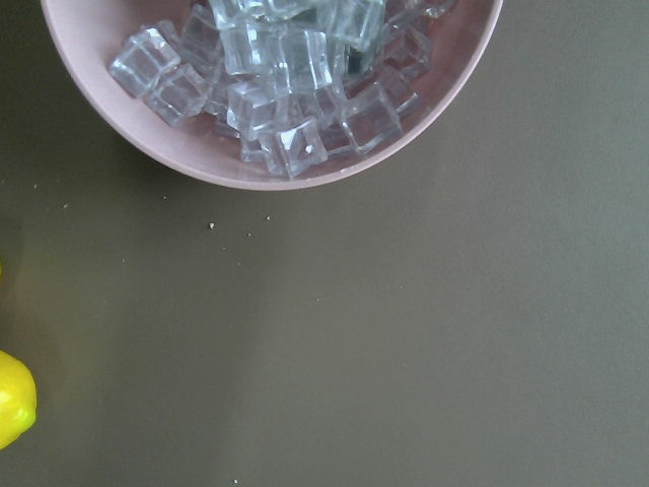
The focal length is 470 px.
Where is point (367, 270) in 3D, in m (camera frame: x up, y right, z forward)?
(-0.018, 0.026, 0.296)

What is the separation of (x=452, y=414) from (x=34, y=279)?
0.948ft

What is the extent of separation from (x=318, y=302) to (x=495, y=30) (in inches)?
7.69

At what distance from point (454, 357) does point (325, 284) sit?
0.095 metres

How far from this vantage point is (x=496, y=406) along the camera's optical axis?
0.300 m

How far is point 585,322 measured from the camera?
0.952ft

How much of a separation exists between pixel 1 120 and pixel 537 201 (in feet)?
1.126

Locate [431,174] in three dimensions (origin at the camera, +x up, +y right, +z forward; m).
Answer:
(0.042, 0.065, 0.287)

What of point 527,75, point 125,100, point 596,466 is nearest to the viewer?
point 125,100

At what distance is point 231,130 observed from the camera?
0.260m

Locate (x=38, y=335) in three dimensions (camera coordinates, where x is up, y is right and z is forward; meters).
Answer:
(-0.063, -0.194, 0.316)

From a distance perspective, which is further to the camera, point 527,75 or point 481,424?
point 481,424

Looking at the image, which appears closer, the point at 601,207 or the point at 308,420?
the point at 601,207

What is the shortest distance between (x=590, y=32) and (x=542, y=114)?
0.174 feet

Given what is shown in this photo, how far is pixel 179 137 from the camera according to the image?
0.238 meters

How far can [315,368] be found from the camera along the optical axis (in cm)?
30.6

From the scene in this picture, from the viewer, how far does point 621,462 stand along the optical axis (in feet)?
0.979

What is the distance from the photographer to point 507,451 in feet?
0.994

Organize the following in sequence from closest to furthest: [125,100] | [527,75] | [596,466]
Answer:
[125,100]
[527,75]
[596,466]

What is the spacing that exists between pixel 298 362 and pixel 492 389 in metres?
0.125

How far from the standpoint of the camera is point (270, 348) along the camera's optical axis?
0.306 metres

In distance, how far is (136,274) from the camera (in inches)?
12.08

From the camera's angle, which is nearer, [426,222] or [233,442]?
[426,222]
